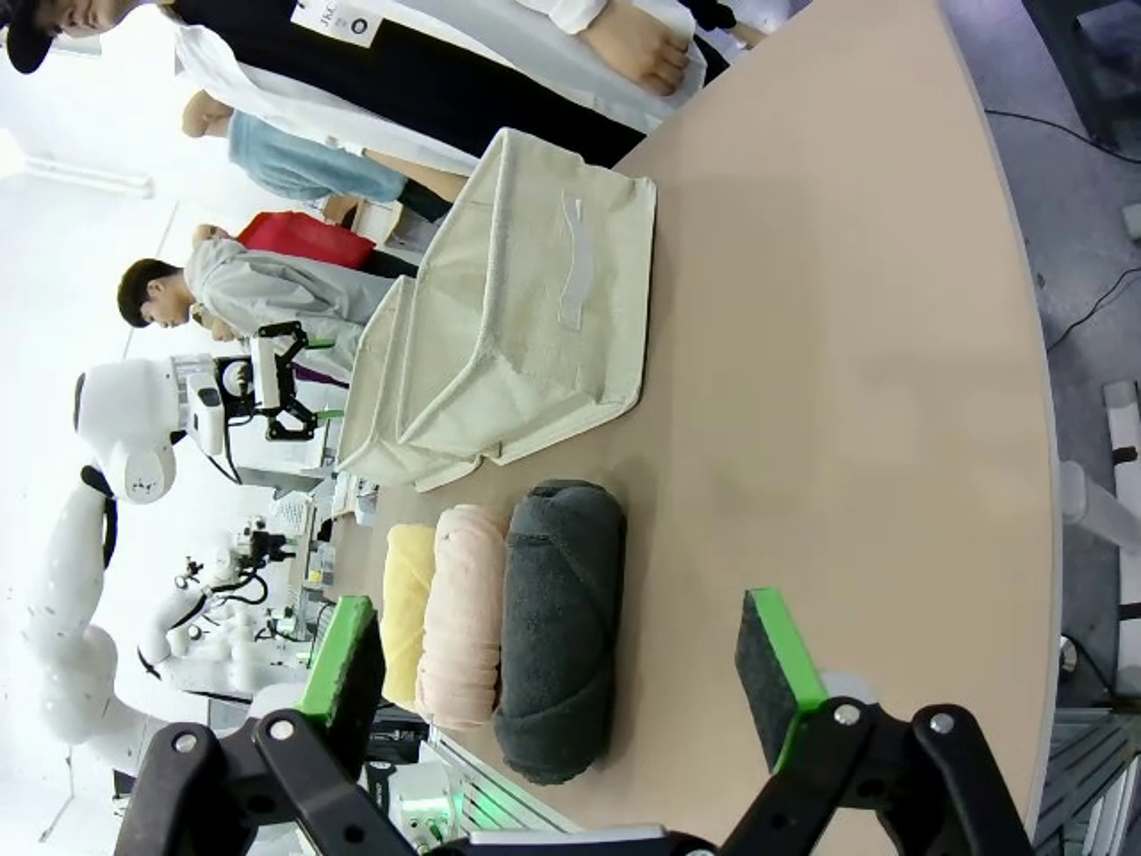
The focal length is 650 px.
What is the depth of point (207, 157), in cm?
346.9
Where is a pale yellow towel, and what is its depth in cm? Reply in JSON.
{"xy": [410, 566], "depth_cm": 73.9}
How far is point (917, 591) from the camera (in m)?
0.254
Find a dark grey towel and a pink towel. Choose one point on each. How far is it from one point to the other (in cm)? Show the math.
Dark grey towel: at (567, 526), depth ≈ 42.2 cm
Pink towel: at (457, 676), depth ≈ 55.9 cm
Difference across the image ≈ 18.9 cm
Depth difference = 55.9 - 42.2 = 13.7 cm
Straight-line distance = √(difference across the image² + depth difference²) = √(18.9² + 13.7²) = 23.3 cm
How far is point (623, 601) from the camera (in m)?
0.448
